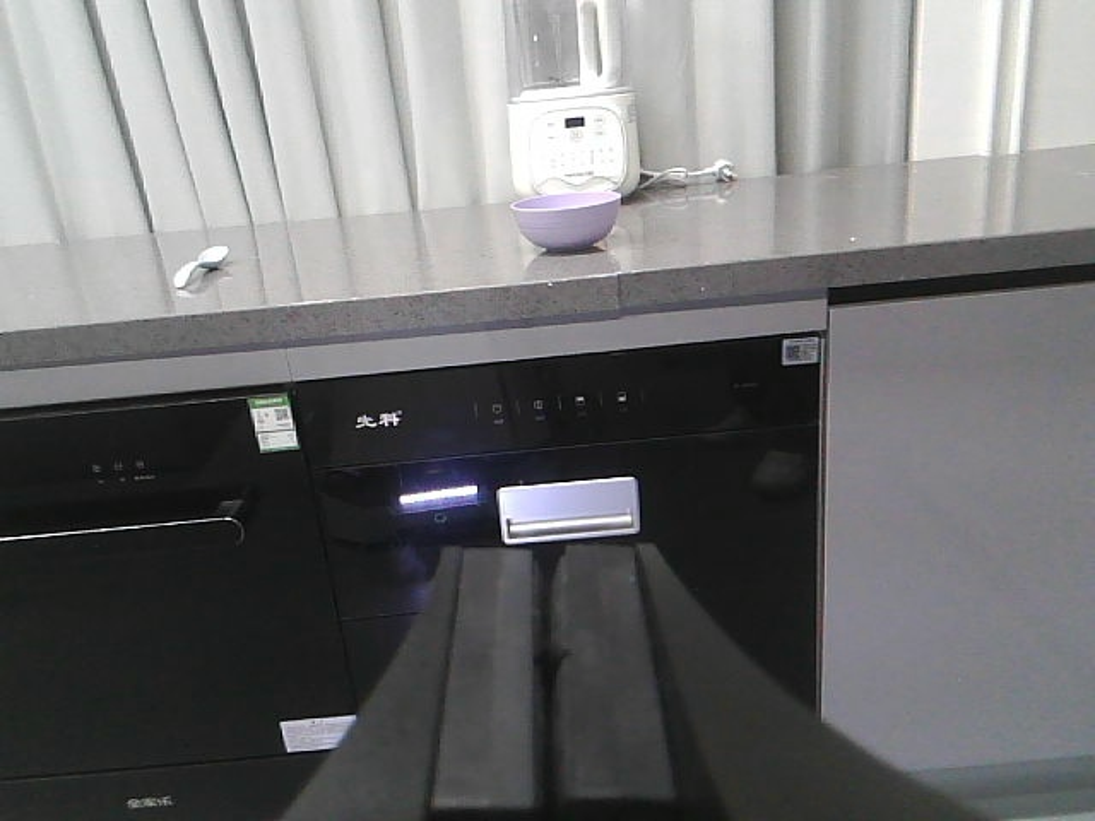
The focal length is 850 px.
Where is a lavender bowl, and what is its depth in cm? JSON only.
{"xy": [567, 219], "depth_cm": 98.5}
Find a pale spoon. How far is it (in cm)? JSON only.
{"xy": [197, 264], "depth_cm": 108.9}
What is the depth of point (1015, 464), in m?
0.994
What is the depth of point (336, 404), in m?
0.957
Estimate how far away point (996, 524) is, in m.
1.021
